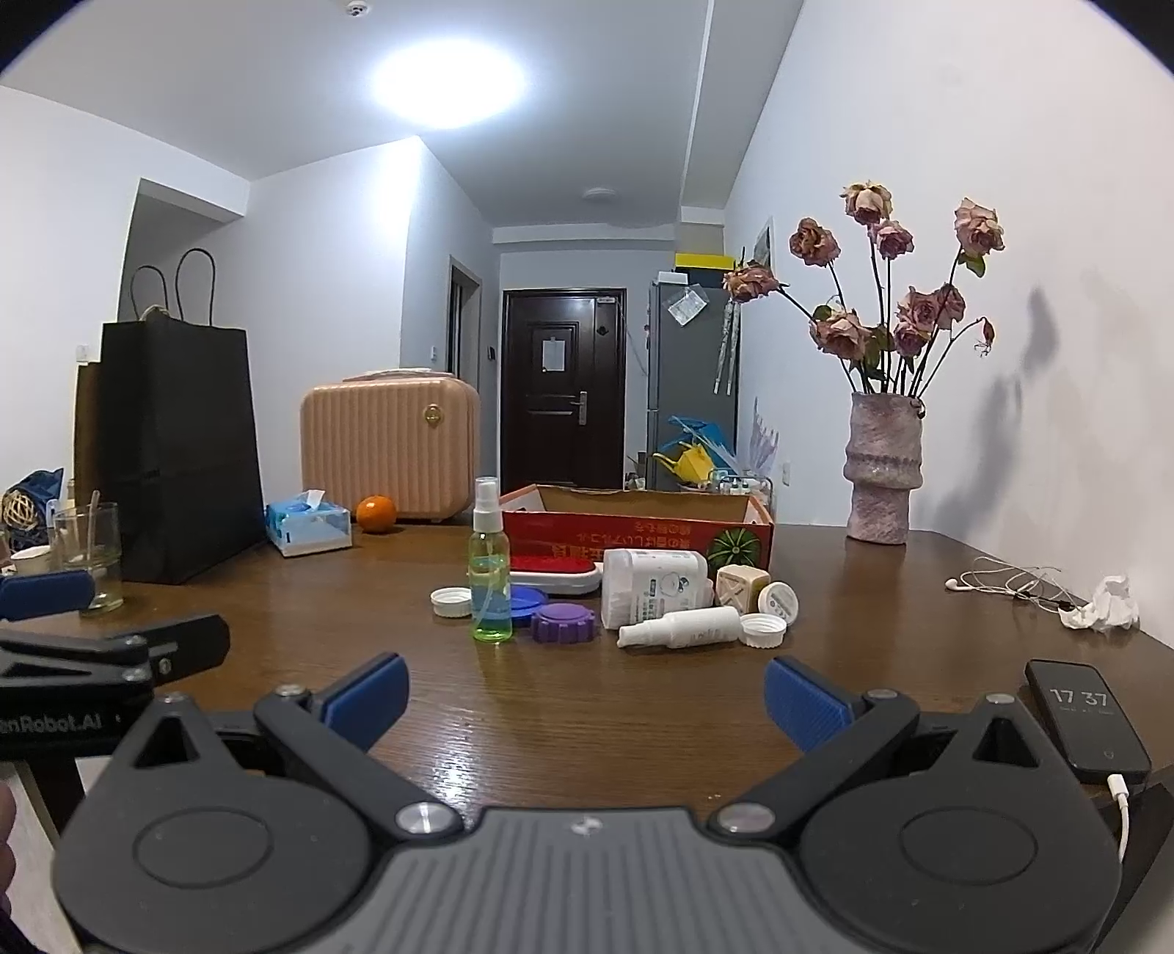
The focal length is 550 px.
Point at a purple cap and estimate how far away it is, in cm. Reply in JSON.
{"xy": [563, 622], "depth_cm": 43.0}
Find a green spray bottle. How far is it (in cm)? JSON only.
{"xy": [490, 562], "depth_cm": 41.4}
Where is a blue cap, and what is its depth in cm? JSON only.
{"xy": [527, 604], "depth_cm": 47.7}
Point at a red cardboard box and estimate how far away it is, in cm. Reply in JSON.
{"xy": [639, 523], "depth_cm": 58.3}
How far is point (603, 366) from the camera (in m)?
5.04
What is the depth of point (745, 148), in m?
2.55
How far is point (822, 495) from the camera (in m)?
1.70
